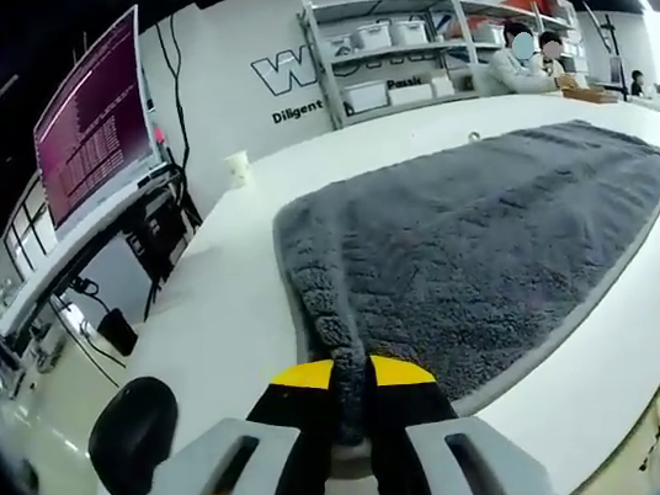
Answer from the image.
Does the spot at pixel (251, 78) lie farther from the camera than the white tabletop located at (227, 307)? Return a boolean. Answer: True
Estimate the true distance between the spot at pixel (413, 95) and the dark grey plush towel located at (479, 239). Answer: The straight-line distance between the spot at pixel (413, 95) and the dark grey plush towel located at (479, 239) is 2531 millimeters.
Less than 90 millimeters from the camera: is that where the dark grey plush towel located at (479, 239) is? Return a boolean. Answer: False
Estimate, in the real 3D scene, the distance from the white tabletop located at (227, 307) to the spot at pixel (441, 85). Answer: A string stretched from the white tabletop located at (227, 307) to the spot at pixel (441, 85) would measure 2828 millimeters.
